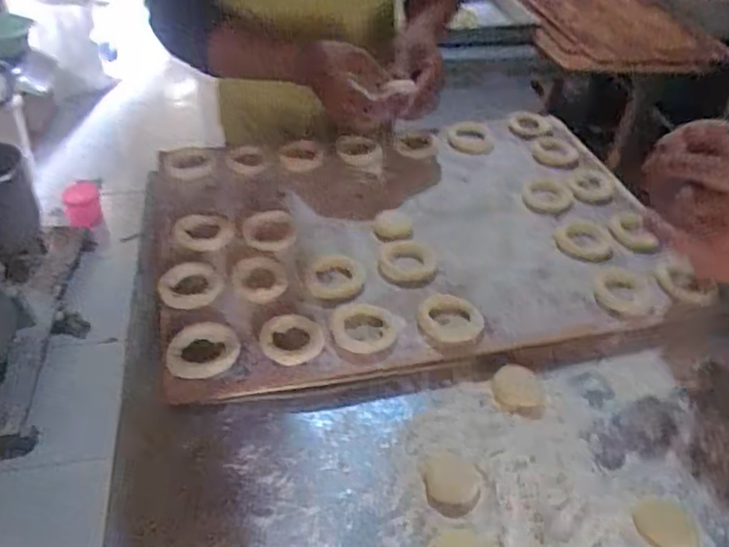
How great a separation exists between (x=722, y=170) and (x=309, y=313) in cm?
39.5

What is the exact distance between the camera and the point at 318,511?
1.576 ft

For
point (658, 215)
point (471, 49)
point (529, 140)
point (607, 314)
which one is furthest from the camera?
point (471, 49)

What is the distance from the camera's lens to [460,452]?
1.731 feet

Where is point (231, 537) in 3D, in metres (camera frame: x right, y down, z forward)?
(-0.102, 0.201, 0.456)

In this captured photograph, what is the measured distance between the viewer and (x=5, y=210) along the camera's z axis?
5.782 ft

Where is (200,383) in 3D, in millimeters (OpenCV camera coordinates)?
(-151, 101, 548)

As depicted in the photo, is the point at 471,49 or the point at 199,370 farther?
the point at 471,49

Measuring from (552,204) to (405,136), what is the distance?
230 millimetres

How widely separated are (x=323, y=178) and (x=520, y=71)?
1376 mm

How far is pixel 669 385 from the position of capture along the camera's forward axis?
60.9 centimetres

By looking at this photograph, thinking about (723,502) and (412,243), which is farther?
(412,243)

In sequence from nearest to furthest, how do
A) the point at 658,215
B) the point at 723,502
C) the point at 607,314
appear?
the point at 723,502 < the point at 658,215 < the point at 607,314

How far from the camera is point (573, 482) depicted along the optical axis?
51.6 centimetres

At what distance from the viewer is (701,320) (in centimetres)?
65.6

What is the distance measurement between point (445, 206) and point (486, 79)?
136.9cm

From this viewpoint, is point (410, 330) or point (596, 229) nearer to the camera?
point (410, 330)

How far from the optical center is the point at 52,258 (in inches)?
78.73

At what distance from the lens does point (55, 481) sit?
148.9 centimetres

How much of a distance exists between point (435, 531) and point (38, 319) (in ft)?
5.865

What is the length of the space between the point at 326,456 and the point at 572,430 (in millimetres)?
224

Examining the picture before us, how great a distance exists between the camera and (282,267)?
65.6 centimetres

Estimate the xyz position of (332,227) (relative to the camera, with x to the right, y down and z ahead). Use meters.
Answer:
(-0.039, -0.055, 0.735)
